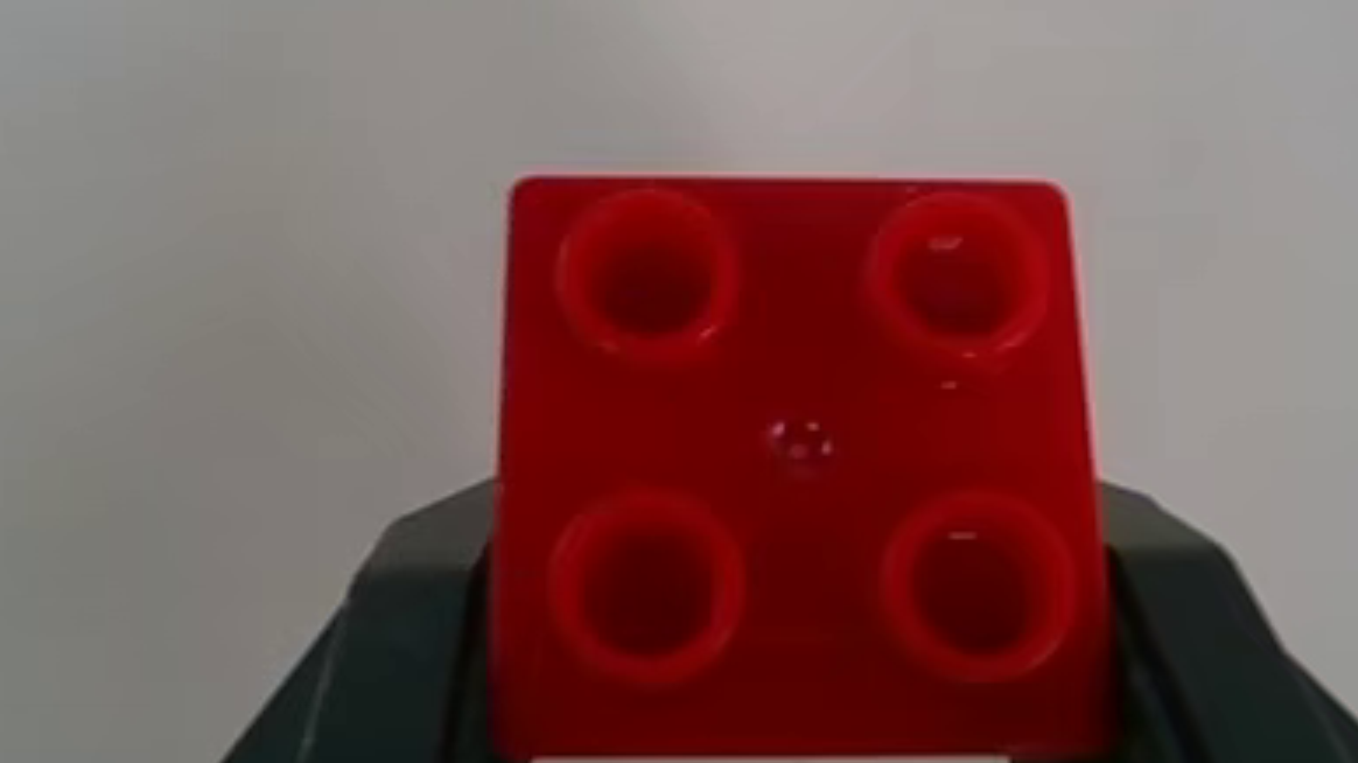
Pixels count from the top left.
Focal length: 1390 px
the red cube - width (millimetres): 31
